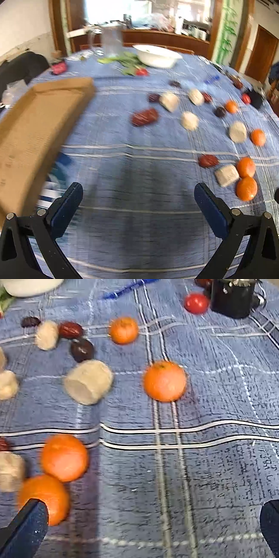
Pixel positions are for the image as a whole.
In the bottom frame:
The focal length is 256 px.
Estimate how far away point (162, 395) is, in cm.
20.8
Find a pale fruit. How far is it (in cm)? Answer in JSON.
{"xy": [6, 470], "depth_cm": 15.3}
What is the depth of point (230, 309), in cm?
29.7
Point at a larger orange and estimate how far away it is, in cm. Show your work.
Pixel: (164, 381)
Edge pixels: (142, 381), (187, 381)
Span in pixels = 187 − 142 = 45 px
Physical span ≈ 3.7 cm
Depth = focal length × physical span / span in pixels = 256 × 3.7 / 45 = 21.0 cm
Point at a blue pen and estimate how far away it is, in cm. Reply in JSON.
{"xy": [133, 285], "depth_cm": 36.6}
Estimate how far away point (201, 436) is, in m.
0.194
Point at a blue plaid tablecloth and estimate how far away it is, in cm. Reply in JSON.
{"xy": [241, 472], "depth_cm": 17.0}
